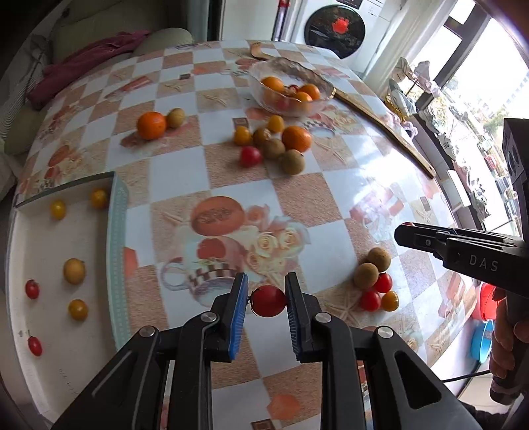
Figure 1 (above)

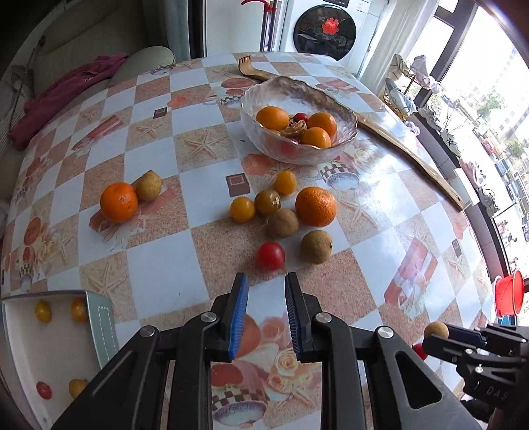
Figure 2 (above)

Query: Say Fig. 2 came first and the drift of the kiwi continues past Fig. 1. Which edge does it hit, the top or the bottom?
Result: the top
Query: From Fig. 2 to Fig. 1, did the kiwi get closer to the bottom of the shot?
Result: no
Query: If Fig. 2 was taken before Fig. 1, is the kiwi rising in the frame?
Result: yes
